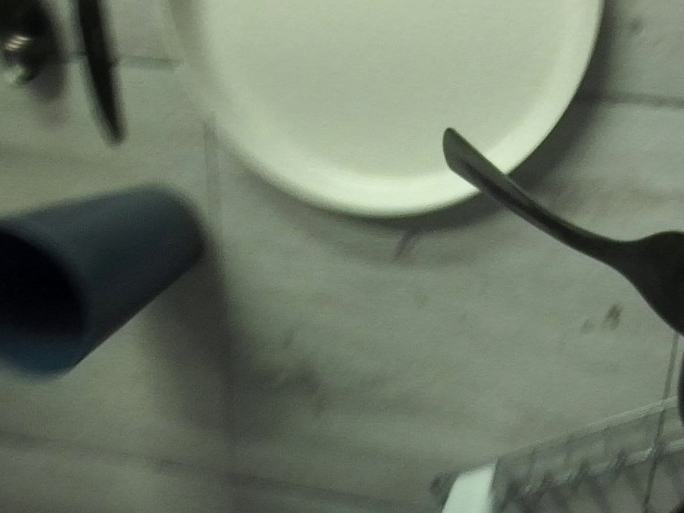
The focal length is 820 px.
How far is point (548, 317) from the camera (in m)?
0.526
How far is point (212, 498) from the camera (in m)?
0.644
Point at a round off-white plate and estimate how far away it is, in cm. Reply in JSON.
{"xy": [363, 42], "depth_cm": 48.0}
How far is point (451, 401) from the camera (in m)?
0.565
